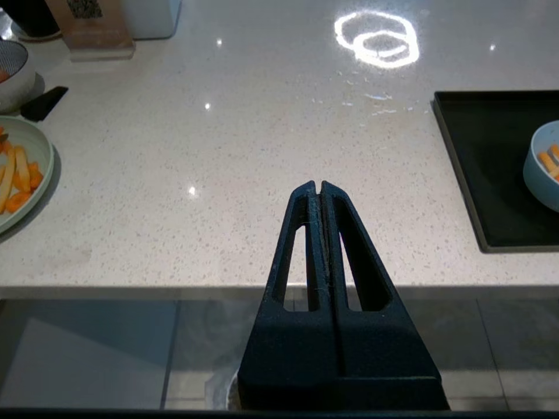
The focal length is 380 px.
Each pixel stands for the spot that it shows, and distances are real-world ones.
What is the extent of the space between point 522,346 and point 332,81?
106.5 cm

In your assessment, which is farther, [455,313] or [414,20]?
[455,313]

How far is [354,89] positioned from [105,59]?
40.6 cm

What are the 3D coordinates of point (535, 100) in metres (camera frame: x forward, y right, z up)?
(0.538, 0.370, 0.158)

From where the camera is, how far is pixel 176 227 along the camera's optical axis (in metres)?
0.434

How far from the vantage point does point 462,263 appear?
40.1 cm

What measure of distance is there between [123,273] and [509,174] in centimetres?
47.0

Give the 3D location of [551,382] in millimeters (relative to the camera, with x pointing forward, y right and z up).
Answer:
(1074, 795, -507)

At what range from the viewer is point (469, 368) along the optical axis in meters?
1.104

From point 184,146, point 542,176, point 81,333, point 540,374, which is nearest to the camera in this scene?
point 542,176

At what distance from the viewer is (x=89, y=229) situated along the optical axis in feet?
1.429

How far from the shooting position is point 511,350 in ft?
3.701

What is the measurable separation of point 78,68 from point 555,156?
692 mm

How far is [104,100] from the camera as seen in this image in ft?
1.850

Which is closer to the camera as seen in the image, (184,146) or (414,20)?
(184,146)

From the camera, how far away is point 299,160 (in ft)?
1.603

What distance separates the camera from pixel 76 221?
1.450ft

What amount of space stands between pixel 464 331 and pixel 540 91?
0.863 meters

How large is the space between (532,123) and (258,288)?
1.439 ft

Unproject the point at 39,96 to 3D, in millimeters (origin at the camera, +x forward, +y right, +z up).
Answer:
(560, -352, 166)

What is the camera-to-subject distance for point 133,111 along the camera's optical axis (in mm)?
549

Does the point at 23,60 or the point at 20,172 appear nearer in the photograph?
the point at 20,172

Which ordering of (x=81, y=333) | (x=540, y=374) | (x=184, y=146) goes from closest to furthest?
(x=184, y=146)
(x=81, y=333)
(x=540, y=374)
